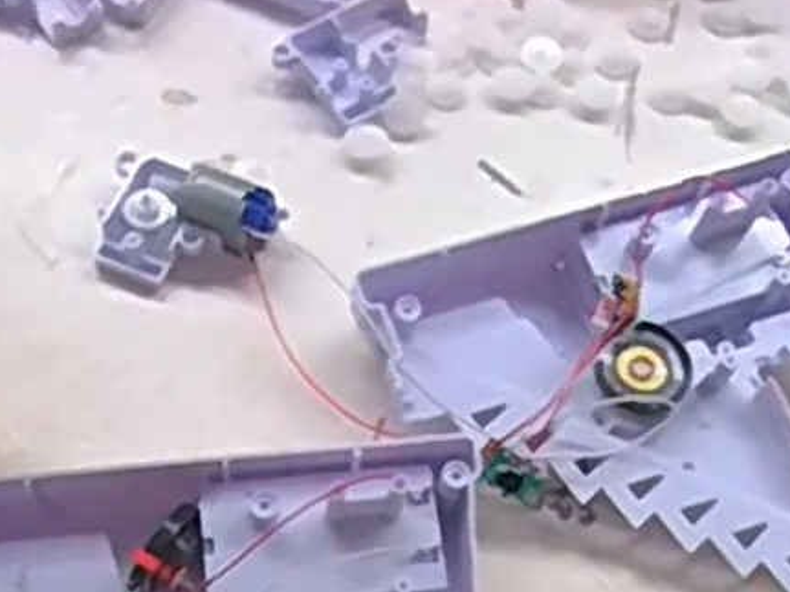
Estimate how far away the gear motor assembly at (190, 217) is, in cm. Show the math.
Edge pixels: (103, 217), (286, 217)
Actual span: about 5.3 cm
Span in the image = 286 - 103 = 183 px
Focal length: about 1290 px
Depth = focal length * actual span / span in the image = 1290 * 5.3 / 183 = 37.4 cm
